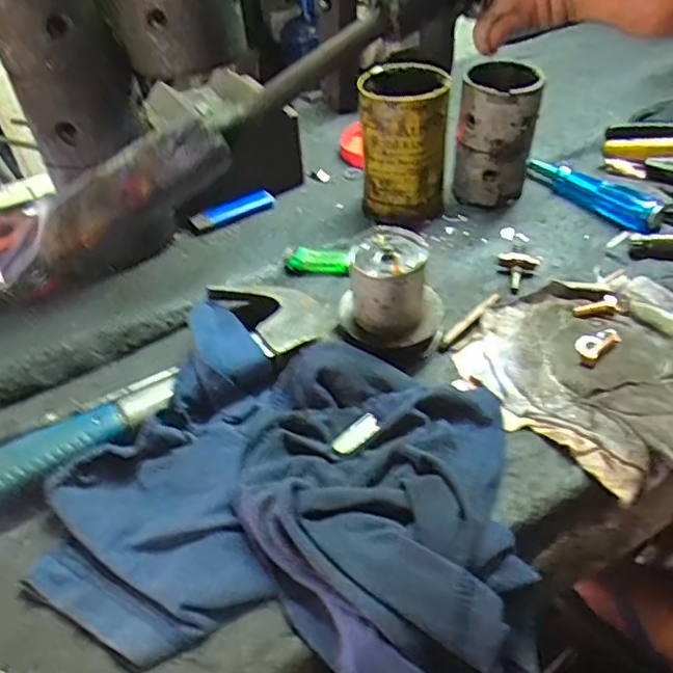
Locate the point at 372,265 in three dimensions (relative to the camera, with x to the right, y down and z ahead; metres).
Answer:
(0.024, -0.047, 0.403)

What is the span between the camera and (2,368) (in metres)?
0.459

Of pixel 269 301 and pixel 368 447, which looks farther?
pixel 269 301

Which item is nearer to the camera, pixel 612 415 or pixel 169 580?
pixel 169 580

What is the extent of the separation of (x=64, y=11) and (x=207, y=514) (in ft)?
1.125

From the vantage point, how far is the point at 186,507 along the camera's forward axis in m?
0.351

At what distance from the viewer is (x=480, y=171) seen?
54.8cm

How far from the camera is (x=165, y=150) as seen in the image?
0.682 feet

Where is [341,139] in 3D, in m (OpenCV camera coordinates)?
(0.005, -0.212, 0.662)

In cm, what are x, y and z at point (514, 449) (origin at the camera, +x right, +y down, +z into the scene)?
(10.8, 6.9, 37.3)

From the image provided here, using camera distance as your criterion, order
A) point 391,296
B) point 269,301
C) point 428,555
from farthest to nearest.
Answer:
1. point 269,301
2. point 391,296
3. point 428,555

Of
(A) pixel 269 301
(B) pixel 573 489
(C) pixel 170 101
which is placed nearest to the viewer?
(B) pixel 573 489

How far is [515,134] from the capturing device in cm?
51.8

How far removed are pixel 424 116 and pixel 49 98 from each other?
281 mm

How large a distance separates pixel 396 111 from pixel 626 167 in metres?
0.261

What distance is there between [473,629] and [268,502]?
11.8cm

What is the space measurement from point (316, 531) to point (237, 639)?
65 mm

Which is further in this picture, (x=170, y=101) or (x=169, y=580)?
(x=170, y=101)

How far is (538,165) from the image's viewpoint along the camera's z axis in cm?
60.7

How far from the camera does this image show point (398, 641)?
0.943 ft

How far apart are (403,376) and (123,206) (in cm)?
23.9

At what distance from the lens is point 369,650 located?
28.7cm

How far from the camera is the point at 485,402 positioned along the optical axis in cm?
39.7
